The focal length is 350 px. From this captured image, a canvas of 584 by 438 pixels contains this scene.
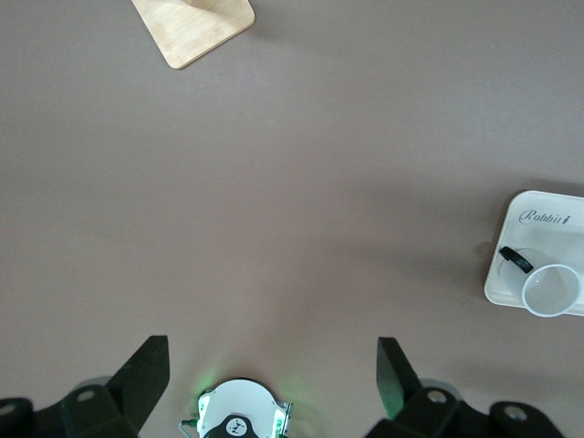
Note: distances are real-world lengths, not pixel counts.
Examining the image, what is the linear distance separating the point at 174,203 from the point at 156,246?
0.094 m

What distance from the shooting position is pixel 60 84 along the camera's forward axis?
1.951 feet

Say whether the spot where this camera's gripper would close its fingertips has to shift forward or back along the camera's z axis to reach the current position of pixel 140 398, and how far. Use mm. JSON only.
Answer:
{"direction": "back", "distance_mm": 40}

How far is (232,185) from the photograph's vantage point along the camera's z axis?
0.633 metres

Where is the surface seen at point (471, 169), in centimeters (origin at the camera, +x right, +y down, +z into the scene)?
(30.6, -9.3, 61.0)

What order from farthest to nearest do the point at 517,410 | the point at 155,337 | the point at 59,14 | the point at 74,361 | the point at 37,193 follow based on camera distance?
the point at 74,361 → the point at 37,193 → the point at 59,14 → the point at 155,337 → the point at 517,410

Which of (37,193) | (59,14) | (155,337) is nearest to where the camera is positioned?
(155,337)

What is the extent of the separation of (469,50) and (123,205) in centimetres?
64.8

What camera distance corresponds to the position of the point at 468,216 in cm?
63.3

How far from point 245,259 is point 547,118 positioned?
575mm

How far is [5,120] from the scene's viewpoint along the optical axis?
614mm

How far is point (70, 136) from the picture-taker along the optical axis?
0.618 m

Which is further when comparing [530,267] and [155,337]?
[530,267]

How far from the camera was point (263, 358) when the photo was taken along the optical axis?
72.7cm

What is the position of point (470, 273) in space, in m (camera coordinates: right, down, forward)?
(0.330, 0.095, 0.662)

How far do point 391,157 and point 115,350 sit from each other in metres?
0.674

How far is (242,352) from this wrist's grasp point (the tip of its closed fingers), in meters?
0.606

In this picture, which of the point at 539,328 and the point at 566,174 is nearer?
the point at 566,174

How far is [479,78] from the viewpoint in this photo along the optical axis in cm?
57.0

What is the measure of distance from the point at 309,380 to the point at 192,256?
1.160 ft

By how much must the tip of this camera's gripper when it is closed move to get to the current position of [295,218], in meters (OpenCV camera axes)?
(0.011, -0.070, 0.480)

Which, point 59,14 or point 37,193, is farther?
point 37,193

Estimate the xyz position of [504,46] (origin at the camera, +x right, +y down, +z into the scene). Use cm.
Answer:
(33.2, -28.0, 55.5)

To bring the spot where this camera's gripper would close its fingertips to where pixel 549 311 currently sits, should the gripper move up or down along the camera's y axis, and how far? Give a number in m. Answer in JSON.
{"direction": "down", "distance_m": 0.084}

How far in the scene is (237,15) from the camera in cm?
55.0

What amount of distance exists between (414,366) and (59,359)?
747mm

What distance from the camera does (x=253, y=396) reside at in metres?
0.721
